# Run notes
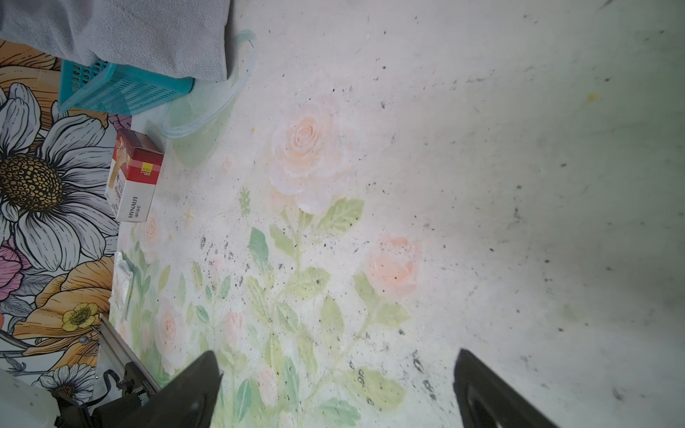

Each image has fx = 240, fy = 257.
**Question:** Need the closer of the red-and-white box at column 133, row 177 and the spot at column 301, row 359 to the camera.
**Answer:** the spot at column 301, row 359

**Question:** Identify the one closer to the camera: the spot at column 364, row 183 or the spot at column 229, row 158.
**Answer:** the spot at column 364, row 183

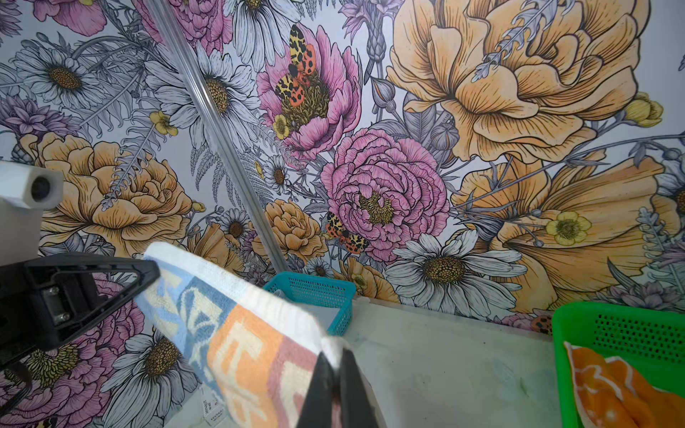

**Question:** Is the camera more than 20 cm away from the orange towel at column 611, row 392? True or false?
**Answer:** true

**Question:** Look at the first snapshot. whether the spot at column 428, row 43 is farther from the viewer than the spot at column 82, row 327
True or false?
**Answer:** false

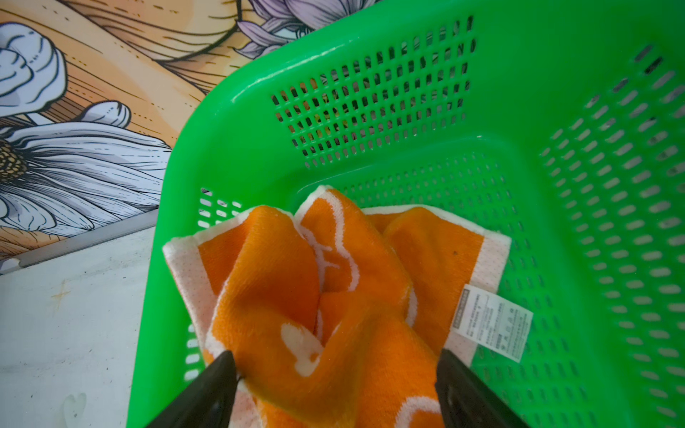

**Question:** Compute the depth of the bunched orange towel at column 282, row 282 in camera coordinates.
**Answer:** 13.2 cm

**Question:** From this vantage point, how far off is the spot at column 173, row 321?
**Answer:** 12.5 cm

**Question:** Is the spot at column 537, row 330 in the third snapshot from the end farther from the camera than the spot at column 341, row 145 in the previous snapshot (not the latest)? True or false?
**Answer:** false

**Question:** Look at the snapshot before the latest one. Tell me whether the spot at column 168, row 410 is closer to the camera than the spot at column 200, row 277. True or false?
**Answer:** false

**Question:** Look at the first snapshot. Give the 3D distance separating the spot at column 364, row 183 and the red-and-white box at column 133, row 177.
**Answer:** 43.2 cm

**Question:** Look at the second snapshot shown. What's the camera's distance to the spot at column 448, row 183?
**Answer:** 51.0 cm

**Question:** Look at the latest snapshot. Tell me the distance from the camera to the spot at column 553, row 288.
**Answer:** 15.0 cm

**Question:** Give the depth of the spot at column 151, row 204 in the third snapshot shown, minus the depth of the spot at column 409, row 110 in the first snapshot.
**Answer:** 12.6 cm

